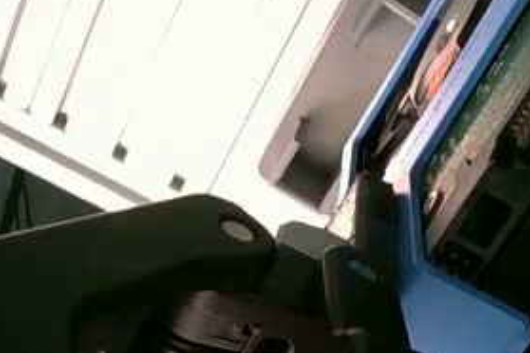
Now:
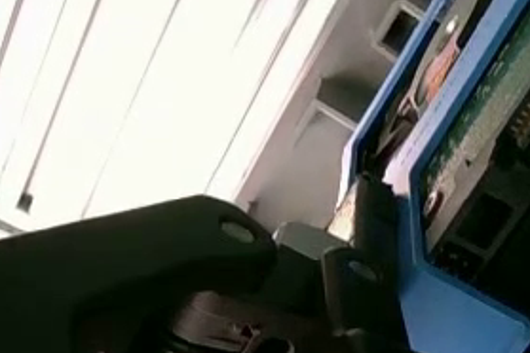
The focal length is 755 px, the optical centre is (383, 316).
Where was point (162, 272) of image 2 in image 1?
on the gripper
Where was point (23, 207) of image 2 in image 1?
[59, 126]
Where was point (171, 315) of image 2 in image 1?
on the gripper
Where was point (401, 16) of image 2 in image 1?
out of view
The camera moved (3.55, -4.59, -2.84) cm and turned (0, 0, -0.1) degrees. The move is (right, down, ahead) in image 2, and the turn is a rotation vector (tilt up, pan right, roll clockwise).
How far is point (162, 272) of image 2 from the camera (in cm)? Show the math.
In image 1: it moves with the camera, so can't triangulate
Depth by eye ≈ 9.5 cm
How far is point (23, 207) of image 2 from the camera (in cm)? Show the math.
In image 1: (59, 126)
Lens distortion: small
With the camera's turn undone = (59, 126) rotated by (0, 0, 0.1) degrees = (59, 125)
Shift in y = 125 - 207 = -82 px
Pixels from centre = 125 - 316 = -191 px
Depth = (focal length * move down - pixels from centre * move ahead) / shift = (755 * (-4.59) - (-191) * (-2.84)) / (-82) = (-3465.45 - 542.44) / (-82) = -4007.89 / (-82) = 48.9 cm
